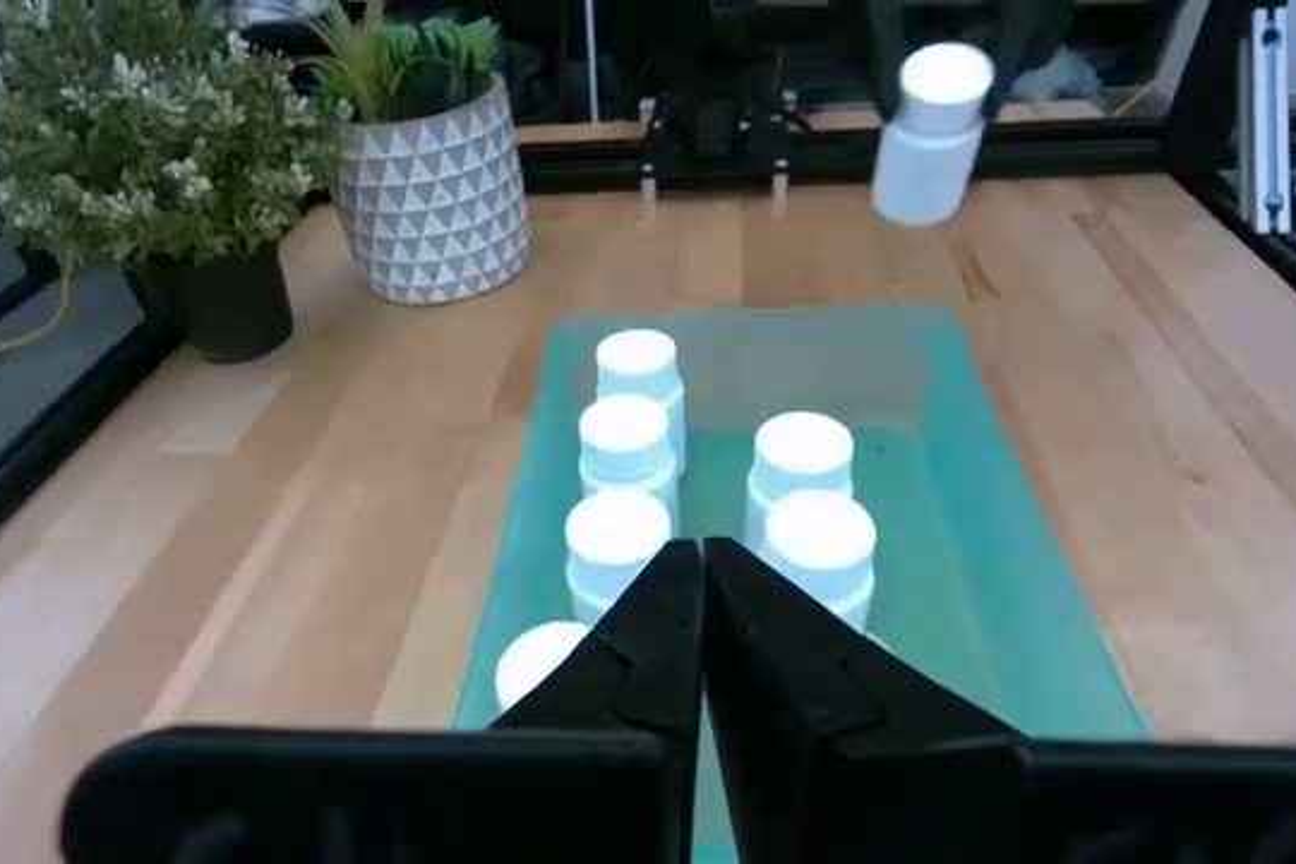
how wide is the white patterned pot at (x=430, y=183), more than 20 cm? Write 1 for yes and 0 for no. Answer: 0
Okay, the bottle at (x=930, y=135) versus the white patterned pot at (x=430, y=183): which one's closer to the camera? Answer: bottle
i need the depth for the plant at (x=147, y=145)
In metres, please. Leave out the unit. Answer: 0.388
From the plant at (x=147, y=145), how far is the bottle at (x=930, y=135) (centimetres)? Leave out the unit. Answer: 37.5
